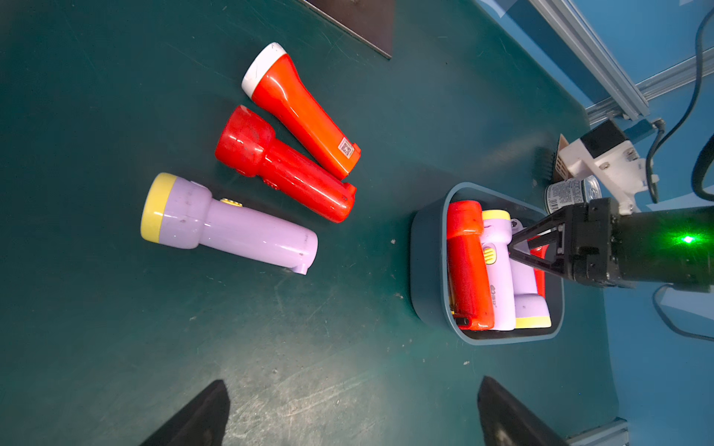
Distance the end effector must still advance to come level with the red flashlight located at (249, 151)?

roughly 134 mm

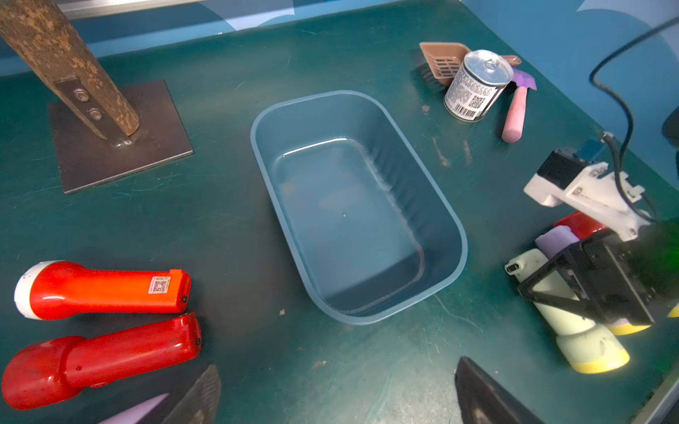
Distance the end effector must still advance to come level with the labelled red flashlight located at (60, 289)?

roughly 86 mm

